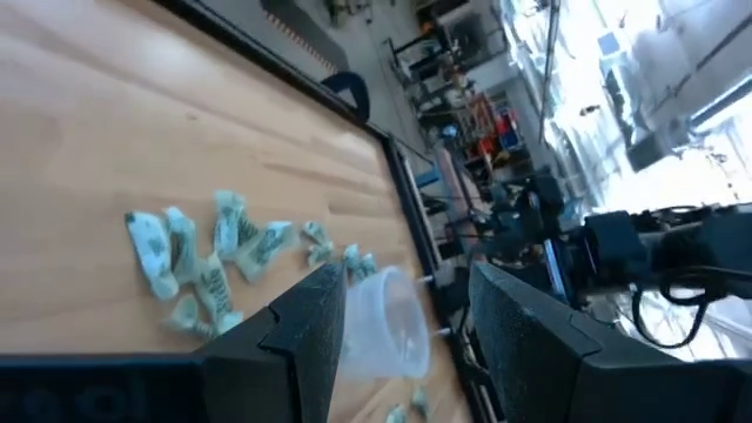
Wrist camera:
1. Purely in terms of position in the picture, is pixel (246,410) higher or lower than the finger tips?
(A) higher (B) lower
B
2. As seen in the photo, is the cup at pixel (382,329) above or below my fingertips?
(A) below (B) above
A
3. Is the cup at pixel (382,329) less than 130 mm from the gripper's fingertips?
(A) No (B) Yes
A
